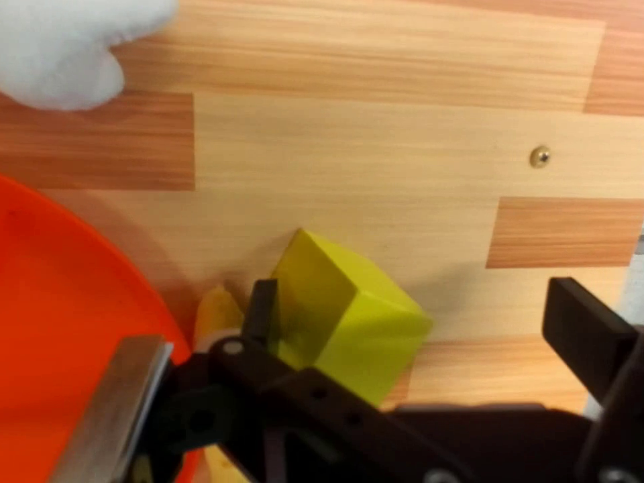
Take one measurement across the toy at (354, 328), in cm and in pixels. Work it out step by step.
Actual span ≈ 5.3 cm
Edge pixels: (276, 281), (411, 362)
Span in the image = √((411 - 276)² + (362 - 281)²) = 157 px
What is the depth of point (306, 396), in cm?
8.9
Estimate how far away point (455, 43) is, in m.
0.160
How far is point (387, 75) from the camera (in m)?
0.160
